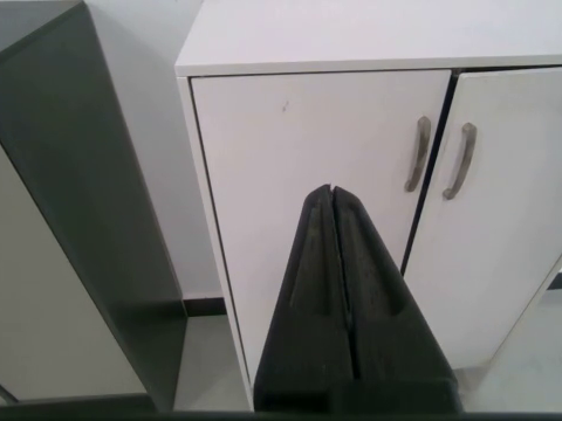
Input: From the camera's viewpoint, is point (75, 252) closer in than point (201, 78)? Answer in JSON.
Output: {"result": false}
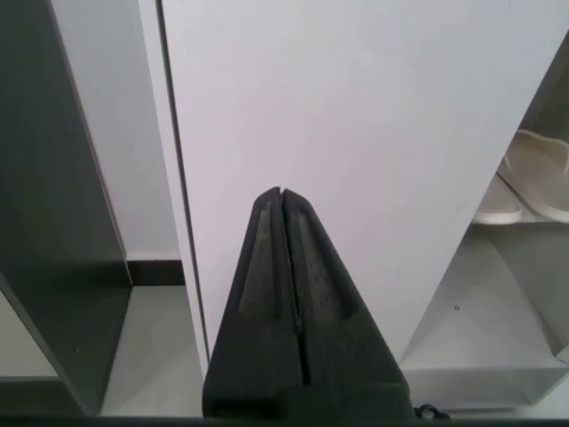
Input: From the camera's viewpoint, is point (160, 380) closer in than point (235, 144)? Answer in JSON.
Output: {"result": false}
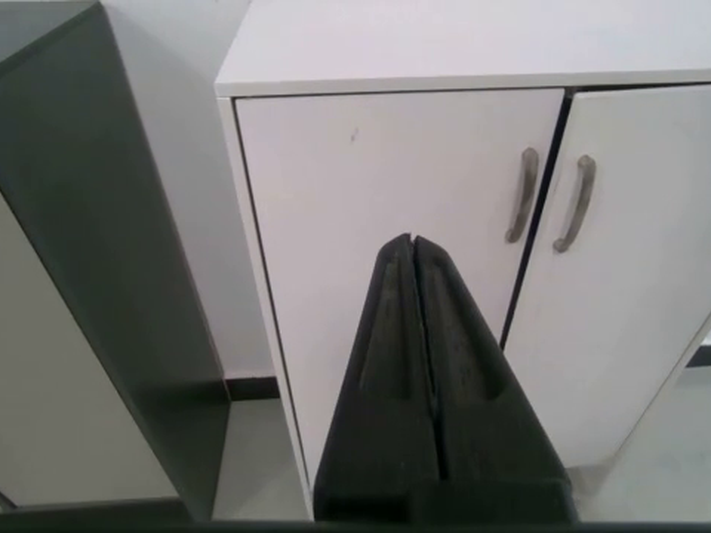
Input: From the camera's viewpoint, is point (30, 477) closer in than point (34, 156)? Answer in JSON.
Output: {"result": false}
